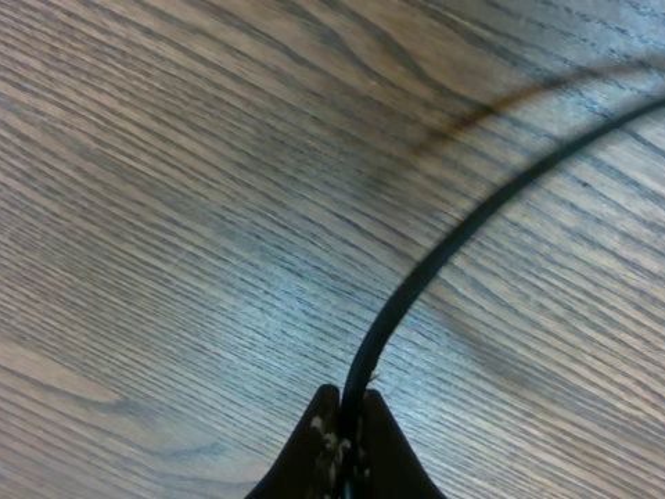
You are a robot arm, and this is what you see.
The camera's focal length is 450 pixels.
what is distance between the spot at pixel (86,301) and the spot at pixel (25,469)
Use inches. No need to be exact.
4 inches

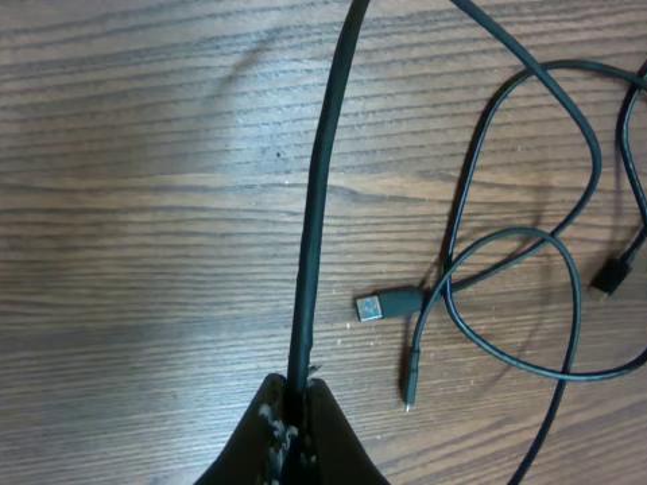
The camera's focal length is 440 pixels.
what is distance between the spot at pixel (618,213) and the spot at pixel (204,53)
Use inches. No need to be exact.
10 inches

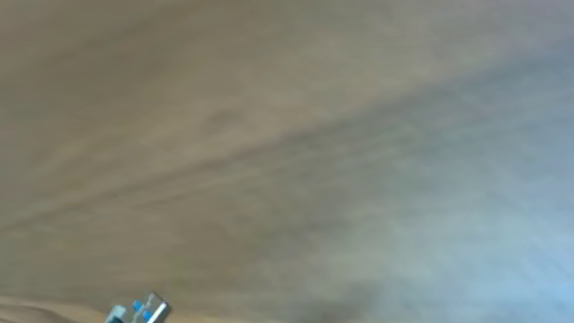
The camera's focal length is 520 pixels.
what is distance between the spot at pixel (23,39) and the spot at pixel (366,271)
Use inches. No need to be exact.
16 inches

